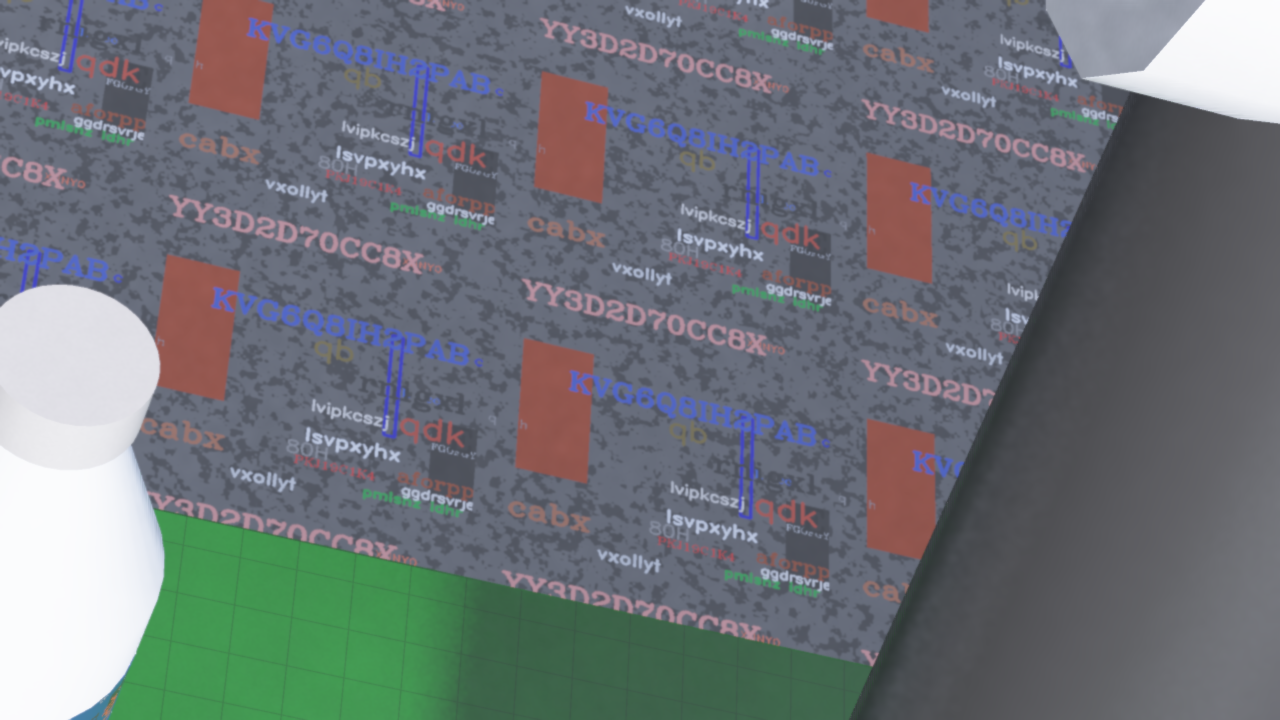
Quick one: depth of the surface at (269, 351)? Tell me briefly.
Looks like 6 ft.

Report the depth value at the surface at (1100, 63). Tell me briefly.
The depth is 2 ft.

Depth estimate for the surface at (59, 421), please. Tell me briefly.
Approximately 2 ft.

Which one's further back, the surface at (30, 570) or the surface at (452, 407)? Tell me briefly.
Probably the surface at (452, 407).

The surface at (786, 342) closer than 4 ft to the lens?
nope

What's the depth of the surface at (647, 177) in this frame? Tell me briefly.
Depth: 7 ft.

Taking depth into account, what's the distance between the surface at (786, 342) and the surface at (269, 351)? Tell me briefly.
They're about 1 ft apart.

